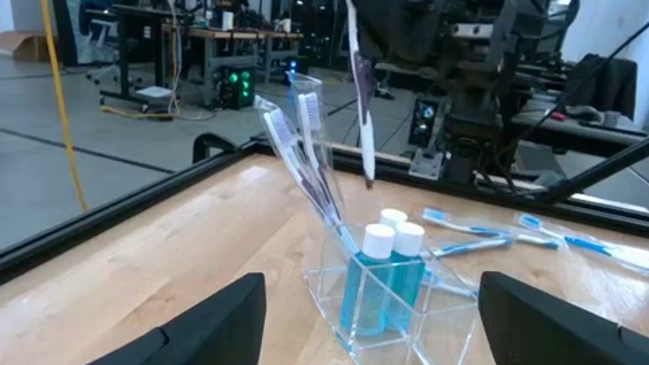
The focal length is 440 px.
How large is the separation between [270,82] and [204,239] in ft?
13.336

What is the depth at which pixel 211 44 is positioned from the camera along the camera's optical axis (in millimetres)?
3606

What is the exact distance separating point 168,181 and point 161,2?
3.394 m

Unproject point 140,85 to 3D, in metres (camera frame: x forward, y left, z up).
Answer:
(3.895, 1.619, 0.850)

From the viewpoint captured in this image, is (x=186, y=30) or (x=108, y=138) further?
(x=186, y=30)

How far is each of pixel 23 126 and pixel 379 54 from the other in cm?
330.4

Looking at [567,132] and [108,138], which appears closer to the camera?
[567,132]

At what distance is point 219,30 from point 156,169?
52.22 inches

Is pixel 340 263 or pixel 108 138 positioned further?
pixel 108 138

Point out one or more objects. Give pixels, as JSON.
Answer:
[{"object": "small clear plastic cup", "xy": [383, 317]}]

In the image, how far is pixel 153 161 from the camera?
8.596 feet

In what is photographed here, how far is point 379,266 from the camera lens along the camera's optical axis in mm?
331

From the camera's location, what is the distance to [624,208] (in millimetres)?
665

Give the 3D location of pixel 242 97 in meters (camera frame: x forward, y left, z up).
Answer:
(3.890, 0.720, 0.743)

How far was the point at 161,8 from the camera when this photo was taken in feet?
11.273

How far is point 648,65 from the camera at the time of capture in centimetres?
354.9

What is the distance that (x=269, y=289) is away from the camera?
40.2cm

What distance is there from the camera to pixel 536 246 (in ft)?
1.797
